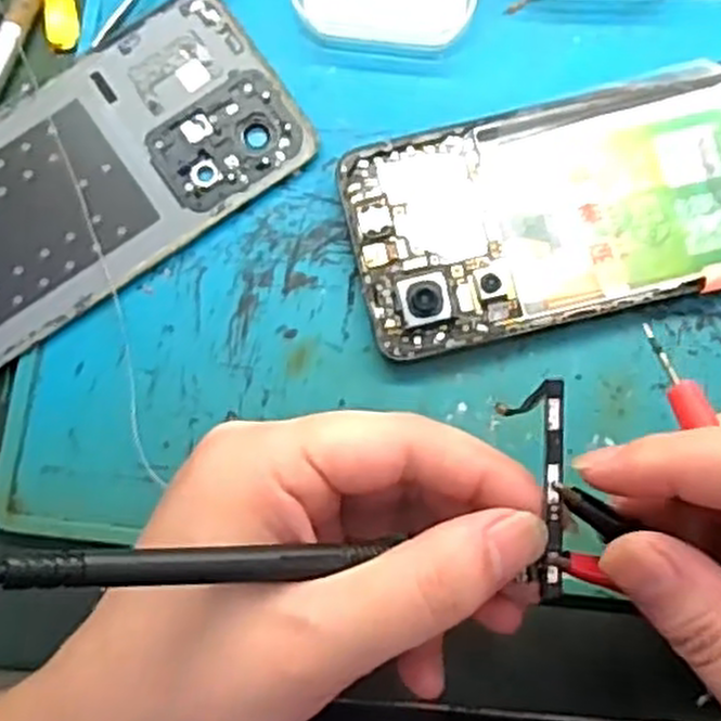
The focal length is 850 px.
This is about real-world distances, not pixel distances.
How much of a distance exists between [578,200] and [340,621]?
0.162 m

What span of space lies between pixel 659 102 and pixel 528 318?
89 mm

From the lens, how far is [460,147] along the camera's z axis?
0.283 m

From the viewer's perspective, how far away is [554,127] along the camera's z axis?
0.937ft

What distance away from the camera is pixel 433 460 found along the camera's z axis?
0.208m

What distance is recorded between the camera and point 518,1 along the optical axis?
297 millimetres

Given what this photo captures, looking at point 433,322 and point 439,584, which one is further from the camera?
point 433,322

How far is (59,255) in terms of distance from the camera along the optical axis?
28.4 centimetres

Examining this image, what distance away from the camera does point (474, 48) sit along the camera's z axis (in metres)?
0.297

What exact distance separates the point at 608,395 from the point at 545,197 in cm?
6.8

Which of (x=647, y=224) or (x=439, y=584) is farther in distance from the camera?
(x=647, y=224)

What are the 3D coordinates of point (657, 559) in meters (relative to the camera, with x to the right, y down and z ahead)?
(0.068, 0.046, 0.192)

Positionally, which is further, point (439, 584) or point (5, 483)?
point (5, 483)

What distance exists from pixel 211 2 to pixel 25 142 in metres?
0.078

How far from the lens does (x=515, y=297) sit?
271 mm

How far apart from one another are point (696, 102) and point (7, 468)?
0.255m

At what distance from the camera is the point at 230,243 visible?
287mm

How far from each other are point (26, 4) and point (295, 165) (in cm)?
11.0

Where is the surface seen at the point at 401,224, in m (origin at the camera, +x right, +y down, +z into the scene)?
(0.014, -0.043, 0.279)

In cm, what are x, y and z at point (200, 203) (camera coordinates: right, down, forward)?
(-5.3, -5.1, 28.7)

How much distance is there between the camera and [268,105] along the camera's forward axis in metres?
0.291
